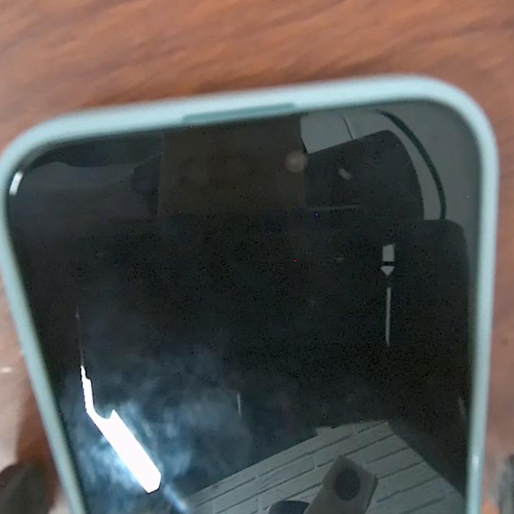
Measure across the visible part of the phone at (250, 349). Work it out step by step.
Physical size ≈ 8.0 cm
Edges: (23, 349), (488, 349)
Size in pixels = 488 - 23 = 465 px
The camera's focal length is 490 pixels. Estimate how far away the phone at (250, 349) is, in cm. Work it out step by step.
Distance from the camera = focal length × physical size / size in pixels = 490 × 8.0 / 465 = 8.4 cm
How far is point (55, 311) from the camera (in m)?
0.078
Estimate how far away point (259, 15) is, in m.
0.075
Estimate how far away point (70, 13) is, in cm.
7.3
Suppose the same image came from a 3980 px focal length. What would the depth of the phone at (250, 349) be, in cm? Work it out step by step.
Distance from the camera = focal length × physical size / size in pixels = 3980 × 8.0 / 465 = 68.5 cm
